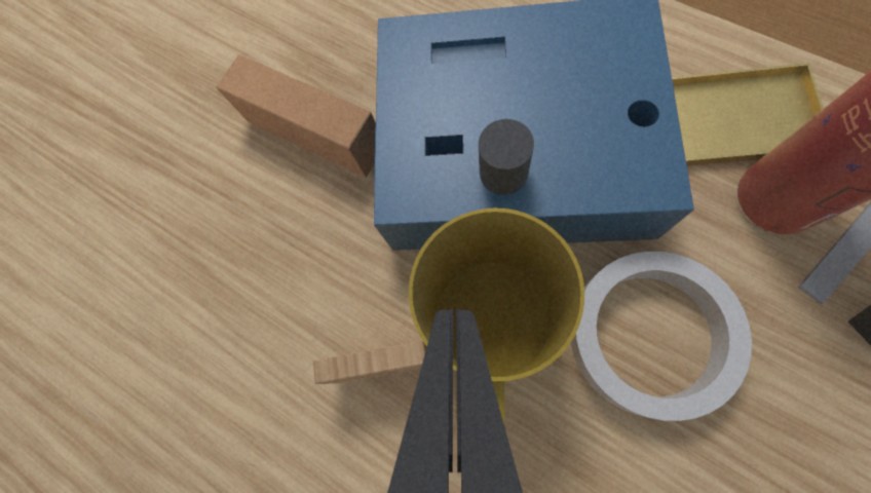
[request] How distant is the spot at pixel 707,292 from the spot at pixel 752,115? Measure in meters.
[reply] 0.144
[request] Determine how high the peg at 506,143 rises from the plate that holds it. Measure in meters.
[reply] 0.037
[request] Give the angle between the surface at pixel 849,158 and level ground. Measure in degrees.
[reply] 90
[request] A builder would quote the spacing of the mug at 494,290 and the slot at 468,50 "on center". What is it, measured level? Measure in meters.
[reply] 0.167
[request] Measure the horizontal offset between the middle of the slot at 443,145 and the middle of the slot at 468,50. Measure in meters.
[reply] 0.069
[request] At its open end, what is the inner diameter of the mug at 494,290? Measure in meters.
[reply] 0.077
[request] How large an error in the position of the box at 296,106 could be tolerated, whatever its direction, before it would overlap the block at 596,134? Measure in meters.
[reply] 0.006
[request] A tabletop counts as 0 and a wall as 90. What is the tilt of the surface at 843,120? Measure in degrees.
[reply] 90
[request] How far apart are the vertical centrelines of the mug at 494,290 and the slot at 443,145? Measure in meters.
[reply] 0.103
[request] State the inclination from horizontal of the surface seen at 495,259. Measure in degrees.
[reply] 87
